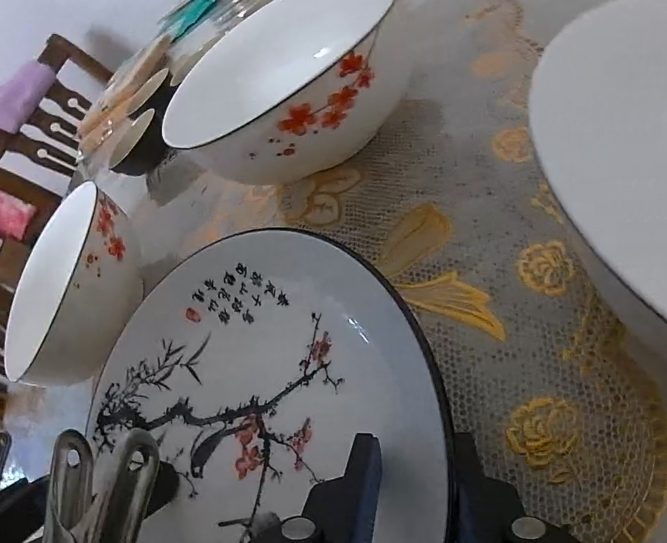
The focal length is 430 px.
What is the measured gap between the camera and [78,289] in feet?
0.608

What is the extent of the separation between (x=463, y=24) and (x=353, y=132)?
129 millimetres

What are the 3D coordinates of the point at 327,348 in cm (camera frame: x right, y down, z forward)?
(-0.2, 2.6, 14.9)

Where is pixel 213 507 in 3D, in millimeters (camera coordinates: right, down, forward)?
(-51, 90, 148)

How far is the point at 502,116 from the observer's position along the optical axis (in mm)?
171

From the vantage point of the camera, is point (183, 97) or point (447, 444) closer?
point (447, 444)

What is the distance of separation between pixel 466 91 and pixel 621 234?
0.489 ft

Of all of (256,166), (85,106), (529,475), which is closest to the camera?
(529,475)

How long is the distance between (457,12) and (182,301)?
0.758 ft

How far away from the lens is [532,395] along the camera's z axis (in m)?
0.114

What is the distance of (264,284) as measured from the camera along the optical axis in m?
0.170

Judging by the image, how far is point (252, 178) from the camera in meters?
0.183

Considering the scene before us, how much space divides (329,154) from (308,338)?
2.91 inches

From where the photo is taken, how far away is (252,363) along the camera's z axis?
6.60 inches

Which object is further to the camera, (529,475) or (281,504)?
(281,504)

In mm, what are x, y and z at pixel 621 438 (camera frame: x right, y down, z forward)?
(80, 45, 94)

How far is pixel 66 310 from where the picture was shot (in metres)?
0.181

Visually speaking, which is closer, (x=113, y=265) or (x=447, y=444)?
(x=447, y=444)

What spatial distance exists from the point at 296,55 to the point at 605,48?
0.172 m

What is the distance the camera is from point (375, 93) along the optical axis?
157mm

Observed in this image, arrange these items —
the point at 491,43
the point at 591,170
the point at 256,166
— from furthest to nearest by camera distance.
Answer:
the point at 491,43 > the point at 256,166 > the point at 591,170

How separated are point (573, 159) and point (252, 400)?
0.137m

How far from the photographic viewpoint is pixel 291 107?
0.467 feet
